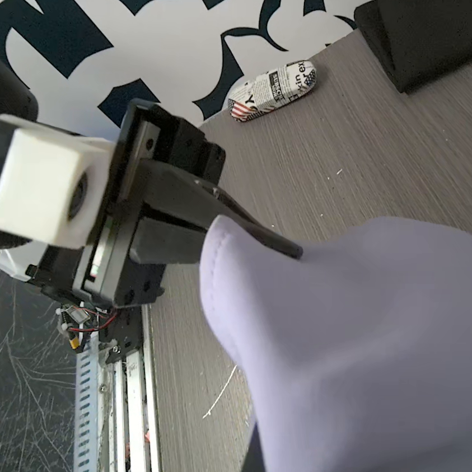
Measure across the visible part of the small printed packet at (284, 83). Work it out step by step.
Actual size ≈ 15.5 cm
Edge pixels: (229, 109), (314, 70)
Size in the image = √((314 - 229)² + (109 - 70)²) = 94 px
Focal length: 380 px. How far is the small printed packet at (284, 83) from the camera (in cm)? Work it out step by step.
Distance = focal length × actual size / size in the image = 380 × 15.5 / 94 = 62.7 cm
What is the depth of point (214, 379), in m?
0.467
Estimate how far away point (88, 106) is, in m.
0.692
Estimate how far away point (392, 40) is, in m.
0.560
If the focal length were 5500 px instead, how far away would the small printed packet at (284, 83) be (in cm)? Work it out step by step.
Distance = focal length × actual size / size in the image = 5500 × 15.5 / 94 = 906.9 cm
